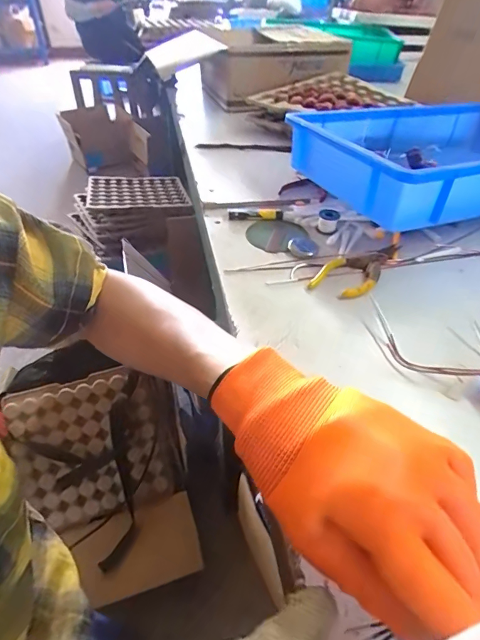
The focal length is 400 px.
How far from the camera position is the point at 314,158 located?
1.896 ft

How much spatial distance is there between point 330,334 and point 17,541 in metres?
0.32

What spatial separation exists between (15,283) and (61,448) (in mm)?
645

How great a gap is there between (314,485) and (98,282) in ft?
0.86

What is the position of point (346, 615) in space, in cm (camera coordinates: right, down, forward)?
(6.1, 16.9, 22.9)

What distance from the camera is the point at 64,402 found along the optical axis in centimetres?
84.9

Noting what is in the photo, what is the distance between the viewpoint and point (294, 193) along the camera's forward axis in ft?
2.08

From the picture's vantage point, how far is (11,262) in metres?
0.27

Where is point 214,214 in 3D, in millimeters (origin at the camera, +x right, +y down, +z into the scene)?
(-37, -153, 583)

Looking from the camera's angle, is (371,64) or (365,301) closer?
(365,301)

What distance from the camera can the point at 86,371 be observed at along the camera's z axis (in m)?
0.90

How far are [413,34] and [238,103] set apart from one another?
1088 mm

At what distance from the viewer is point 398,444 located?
20.8 centimetres

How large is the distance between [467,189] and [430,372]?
0.25 m

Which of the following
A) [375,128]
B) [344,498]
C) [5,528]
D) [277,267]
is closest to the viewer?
[344,498]

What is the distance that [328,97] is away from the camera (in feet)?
2.49

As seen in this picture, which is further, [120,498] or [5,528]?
[120,498]

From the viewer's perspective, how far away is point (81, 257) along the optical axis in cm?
34.8

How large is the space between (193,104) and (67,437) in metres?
1.00

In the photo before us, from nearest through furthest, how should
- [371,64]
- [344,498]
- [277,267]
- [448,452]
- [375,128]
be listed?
[344,498] < [448,452] < [277,267] < [375,128] < [371,64]

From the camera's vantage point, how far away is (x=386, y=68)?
128.5 cm

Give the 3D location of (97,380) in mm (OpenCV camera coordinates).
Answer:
(-305, 129, 859)

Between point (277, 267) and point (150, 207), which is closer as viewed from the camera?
point (277, 267)
